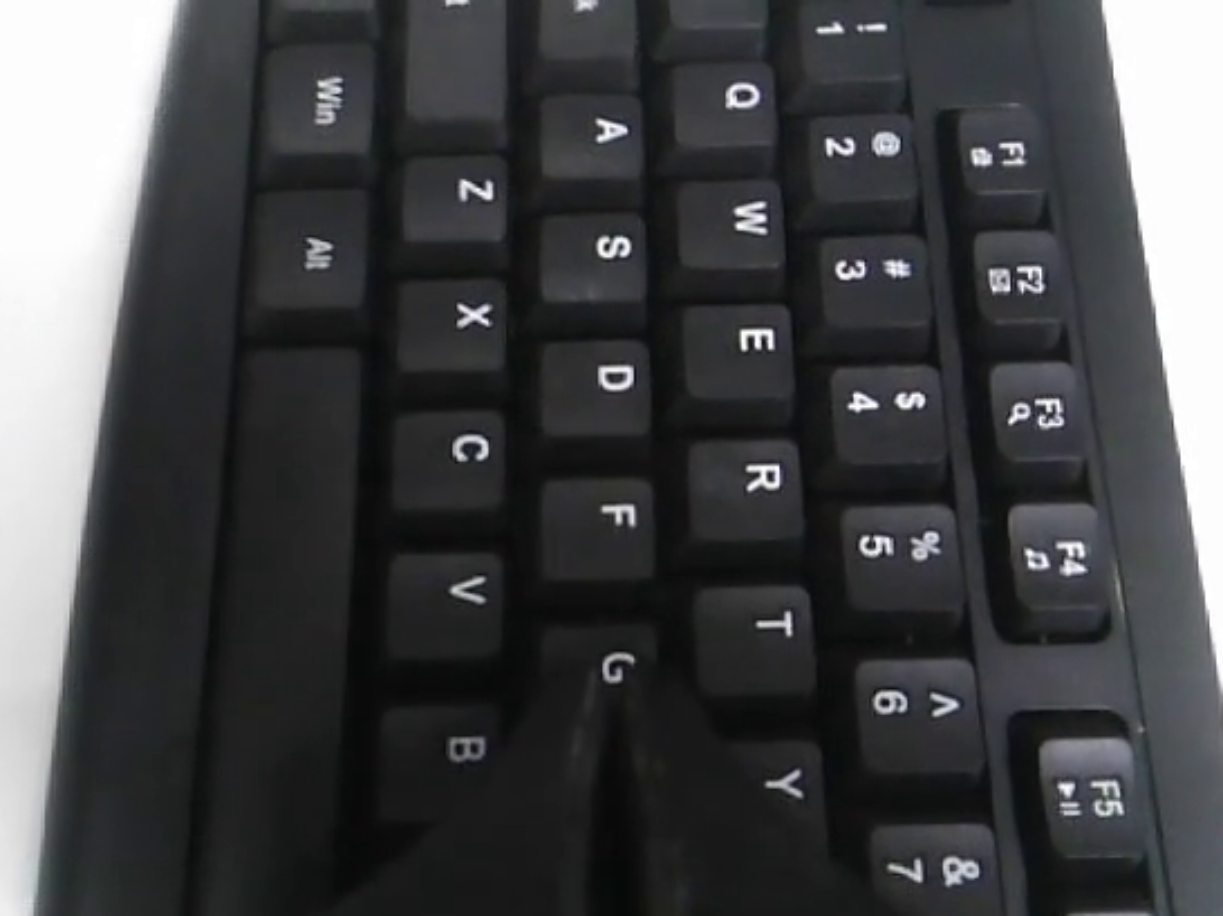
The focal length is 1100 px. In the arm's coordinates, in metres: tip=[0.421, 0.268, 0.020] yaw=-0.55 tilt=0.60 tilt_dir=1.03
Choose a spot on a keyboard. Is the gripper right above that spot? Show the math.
Keyboard: pixel (610, 379)
Spot straight below the gripper: (608, 798)
Error right in the picture ≈ 0.000 m
Error up in the picture ≈ 0.053 m
Picture right, in the arm's axes = (cos(yaw), sin(yaw)) = (cos(-0.55), sin(-0.55)) = (0.853, -0.523)
Picture up, in the arm's axes = (-sin(yaw), cos(yaw)) = (0.523, 0.853)
Move = error right × picture right + error up × picture up = 0.000 × (0.853, -0.523) + 0.053 × (0.523, 0.853) = (0.028, 0.045) m
New position = tip + move = (0.421, 0.268) + (0.028, 0.045) = (0.449, 0.313) m
Distance to move = √(0.028² + 0.045²) = 0.053 m
Lined up (within 0.02 m)? 0.053 ≥ 0.02, so no
